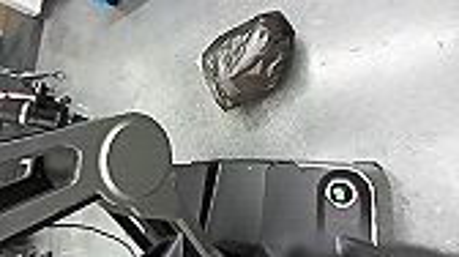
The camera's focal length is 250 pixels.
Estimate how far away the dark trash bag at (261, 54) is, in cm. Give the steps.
Actual size ≈ 30.8 cm
Opposite edges: (209, 81), (292, 40)
Size in pixels = √((292 - 209)² + (81 - 40)²) = 93 px
Distance = focal length × actual size / size in pixels = 250 × 30.8 / 93 = 82.8 cm
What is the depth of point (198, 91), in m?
1.181
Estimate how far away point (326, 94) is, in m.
0.829
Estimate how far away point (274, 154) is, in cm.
89.4
